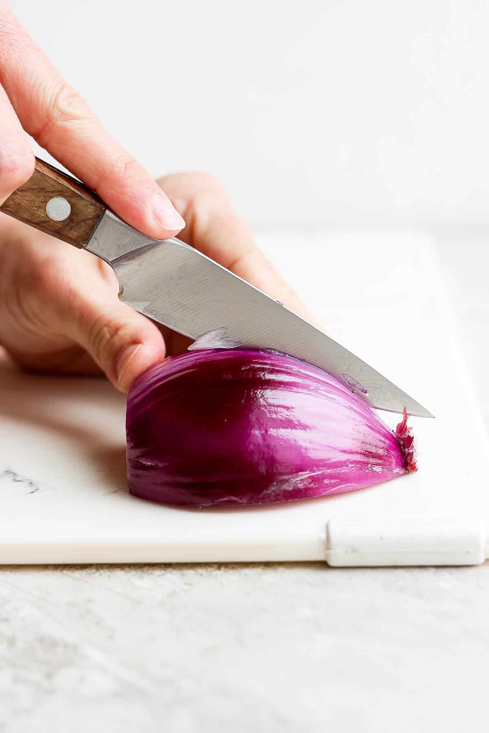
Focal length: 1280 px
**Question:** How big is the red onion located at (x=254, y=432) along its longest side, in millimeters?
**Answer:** 75

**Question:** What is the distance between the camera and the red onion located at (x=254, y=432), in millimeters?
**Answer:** 329

